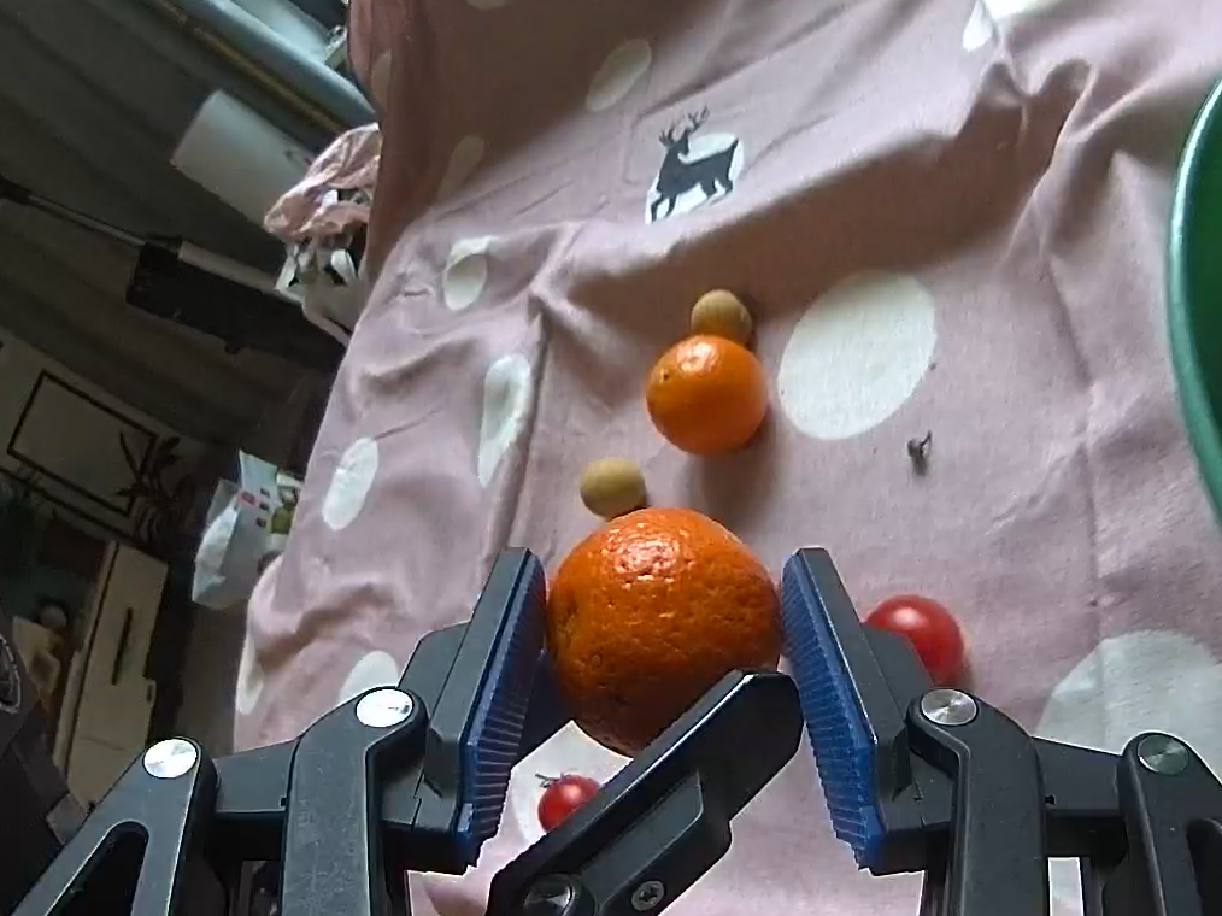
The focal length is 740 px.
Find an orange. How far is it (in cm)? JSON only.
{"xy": [662, 597], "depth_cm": 10.8}
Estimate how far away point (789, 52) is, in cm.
39.5
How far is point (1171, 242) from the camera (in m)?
0.12
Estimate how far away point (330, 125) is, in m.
1.16
